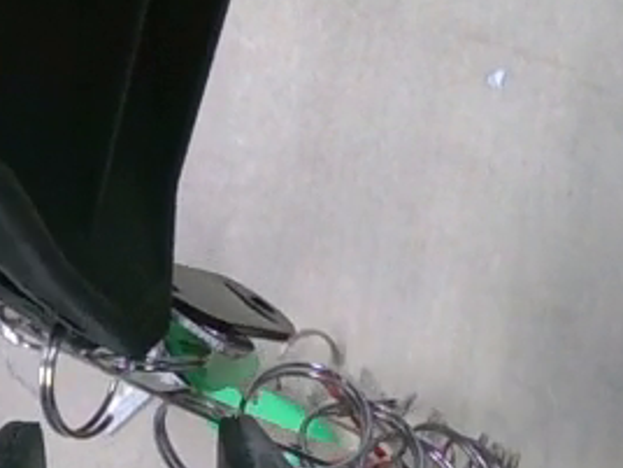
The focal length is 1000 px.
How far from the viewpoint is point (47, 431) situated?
1.059ft

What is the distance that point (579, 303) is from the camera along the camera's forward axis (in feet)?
0.963

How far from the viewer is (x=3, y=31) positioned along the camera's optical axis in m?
0.110

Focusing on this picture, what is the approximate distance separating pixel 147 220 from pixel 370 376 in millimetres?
162

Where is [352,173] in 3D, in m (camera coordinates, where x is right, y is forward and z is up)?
(0.011, 0.319, 0.019)

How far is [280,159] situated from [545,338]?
99 millimetres

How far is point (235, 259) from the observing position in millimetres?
321

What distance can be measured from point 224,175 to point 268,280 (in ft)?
0.129

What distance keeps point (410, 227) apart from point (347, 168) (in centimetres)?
2.8

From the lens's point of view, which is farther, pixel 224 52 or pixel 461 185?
pixel 224 52

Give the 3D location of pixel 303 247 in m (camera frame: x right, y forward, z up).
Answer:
(-0.004, 0.317, -0.005)

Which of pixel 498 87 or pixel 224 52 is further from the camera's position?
pixel 224 52

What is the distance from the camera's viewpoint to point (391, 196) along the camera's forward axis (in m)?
0.314

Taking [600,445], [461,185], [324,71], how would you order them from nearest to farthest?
[600,445] < [461,185] < [324,71]

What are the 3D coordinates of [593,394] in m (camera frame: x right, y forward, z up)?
(0.077, 0.287, -0.045)

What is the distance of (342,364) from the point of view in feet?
1.001

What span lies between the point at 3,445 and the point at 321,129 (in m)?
0.218

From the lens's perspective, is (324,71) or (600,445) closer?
(600,445)

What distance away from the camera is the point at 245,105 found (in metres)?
0.334

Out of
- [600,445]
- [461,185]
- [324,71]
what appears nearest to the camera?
[600,445]

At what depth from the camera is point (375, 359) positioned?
0.303 meters

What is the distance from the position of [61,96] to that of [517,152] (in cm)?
20.6

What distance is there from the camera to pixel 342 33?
1.089 ft
